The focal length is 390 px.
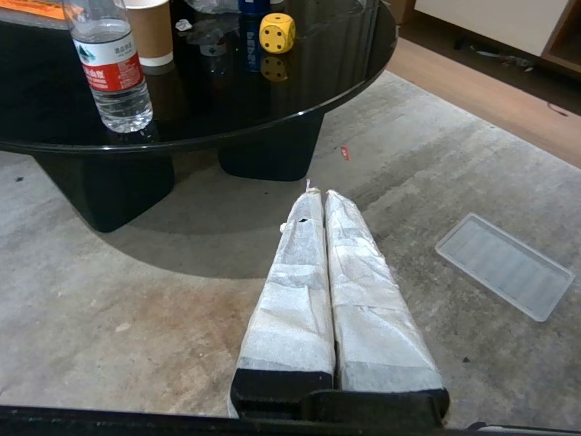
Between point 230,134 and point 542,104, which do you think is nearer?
point 230,134

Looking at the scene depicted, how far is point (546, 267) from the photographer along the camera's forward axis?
0.910m

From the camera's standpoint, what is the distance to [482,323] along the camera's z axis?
0.809 m

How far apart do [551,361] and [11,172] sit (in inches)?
54.78

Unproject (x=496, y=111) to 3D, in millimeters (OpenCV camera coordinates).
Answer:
(727, -376, 1387)

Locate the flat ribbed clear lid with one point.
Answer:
[503, 266]

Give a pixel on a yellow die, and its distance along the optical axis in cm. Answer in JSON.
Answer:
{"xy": [277, 33], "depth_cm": 63.5}

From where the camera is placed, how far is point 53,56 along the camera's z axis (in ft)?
2.116

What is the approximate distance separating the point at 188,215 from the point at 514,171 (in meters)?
0.945

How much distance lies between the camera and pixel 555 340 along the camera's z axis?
31.11 inches

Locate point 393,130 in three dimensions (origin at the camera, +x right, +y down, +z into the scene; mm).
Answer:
(332, -282, 1273)

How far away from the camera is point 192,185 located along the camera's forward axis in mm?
1060

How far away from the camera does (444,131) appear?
1.279 meters

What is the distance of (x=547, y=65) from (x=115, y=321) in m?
1.814

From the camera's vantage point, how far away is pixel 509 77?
155.2cm

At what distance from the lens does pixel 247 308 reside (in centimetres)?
81.3

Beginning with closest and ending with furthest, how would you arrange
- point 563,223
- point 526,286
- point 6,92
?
point 6,92
point 526,286
point 563,223

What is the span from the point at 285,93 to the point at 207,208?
0.504 meters

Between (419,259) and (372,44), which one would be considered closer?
(372,44)
